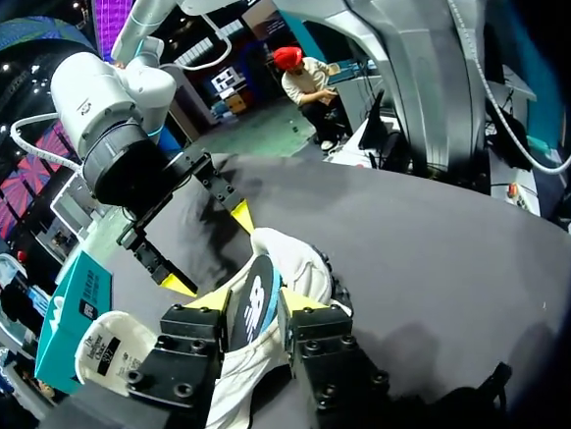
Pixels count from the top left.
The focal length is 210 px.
From the camera's point of view, is pixel <422, 260> more than 40 centimetres away? Return a boolean. Answer: False
Relative to the camera, is pixel <411, 348> nearer than pixel <399, 291>? Return a boolean. Answer: True
Distance from pixel <411, 348> to pixel <245, 280>? Answer: 17.2 centimetres.
Are the camera and pixel <308, 217> less than 50 centimetres apart? Return a boolean. Answer: True
how far pixel <411, 153> from pixel <386, 317> Answer: 61.8 centimetres.
At what distance from the camera does pixel <245, 280> appear? Answer: 17.9 centimetres.
Tell me how far into the scene pixel <411, 153> sits, measured from the camera. Answer: 59.2 centimetres.
